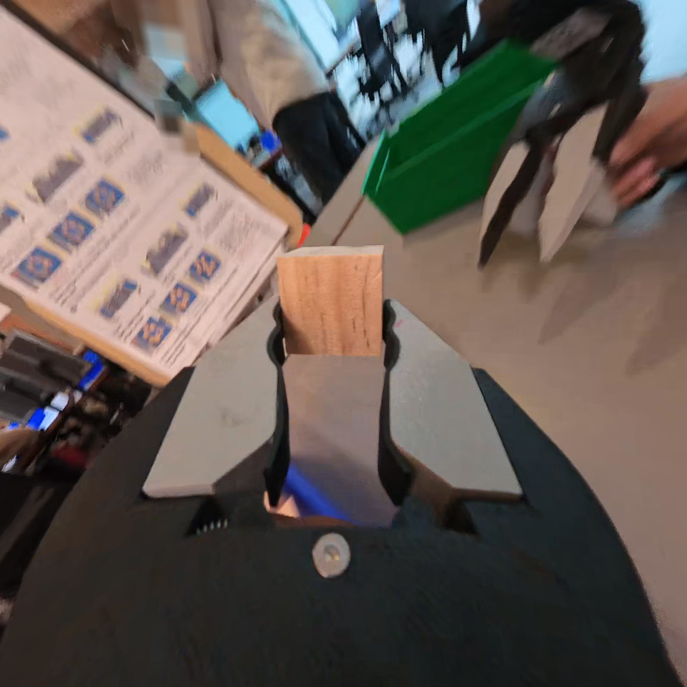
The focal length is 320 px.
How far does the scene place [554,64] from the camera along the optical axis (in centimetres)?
46.4

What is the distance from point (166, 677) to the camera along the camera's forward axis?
1.57 inches

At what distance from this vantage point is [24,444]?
1627mm

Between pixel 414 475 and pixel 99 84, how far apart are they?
0.612 m

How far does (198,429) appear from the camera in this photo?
0.244 feet

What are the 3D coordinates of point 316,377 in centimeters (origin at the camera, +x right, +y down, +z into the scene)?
(-4.0, 4.8, 46.5)

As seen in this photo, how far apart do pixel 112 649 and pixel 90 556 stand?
0.057 ft

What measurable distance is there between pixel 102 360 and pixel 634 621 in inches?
85.43

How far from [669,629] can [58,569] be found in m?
0.256

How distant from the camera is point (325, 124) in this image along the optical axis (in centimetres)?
157.6

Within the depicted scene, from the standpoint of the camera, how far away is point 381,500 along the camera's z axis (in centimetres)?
29.8

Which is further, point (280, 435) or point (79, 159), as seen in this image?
point (79, 159)

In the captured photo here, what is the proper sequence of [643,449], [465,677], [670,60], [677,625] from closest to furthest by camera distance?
[465,677] → [677,625] → [643,449] → [670,60]

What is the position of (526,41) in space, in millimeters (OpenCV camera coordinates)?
(131, -217, 226)

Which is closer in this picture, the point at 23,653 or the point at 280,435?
the point at 23,653

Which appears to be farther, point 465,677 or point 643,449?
point 643,449

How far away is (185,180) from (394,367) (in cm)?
49.2

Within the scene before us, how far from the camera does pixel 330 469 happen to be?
35.4cm

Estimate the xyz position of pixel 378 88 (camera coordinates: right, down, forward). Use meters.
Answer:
(0.370, -2.765, 3.389)

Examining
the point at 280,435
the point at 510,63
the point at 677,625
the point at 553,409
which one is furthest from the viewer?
the point at 510,63

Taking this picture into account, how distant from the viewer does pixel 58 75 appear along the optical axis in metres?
0.393

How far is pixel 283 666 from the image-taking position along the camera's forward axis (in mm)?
41

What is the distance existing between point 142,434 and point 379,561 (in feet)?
0.187
